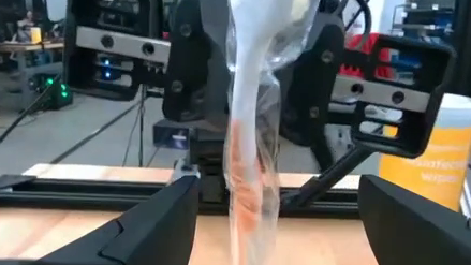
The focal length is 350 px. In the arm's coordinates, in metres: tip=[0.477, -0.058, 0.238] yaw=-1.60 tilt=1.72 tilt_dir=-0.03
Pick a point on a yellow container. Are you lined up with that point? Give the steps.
Yellow container: at (430, 175)
Spot straight below the gripper: (276, 186)
Gap right in the image ≈ 0.218 m
Gap up in the image ≈ 0.297 m
Image right, in the arm's axes = (cos(yaw), sin(yaw)) = (cos(-1.60), sin(-1.60)) = (-0.029, -1.000)
Image up, in the arm's axes = (-sin(yaw), cos(yaw)) = (1.000, -0.029)
Move = gap right × image right + gap up × image up = 0.218 × (-0.029, -1.000) + 0.297 × (1.000, -0.029) = (0.291, -0.227) m
New position = tip + move = (0.477, -0.058) + (0.291, -0.227) = (0.768, -0.285) m
Length of the move = √(0.291² + (-0.227)²) = 0.369 m
Lined up (within 0.02 m)? 0.369 ≥ 0.02, so no
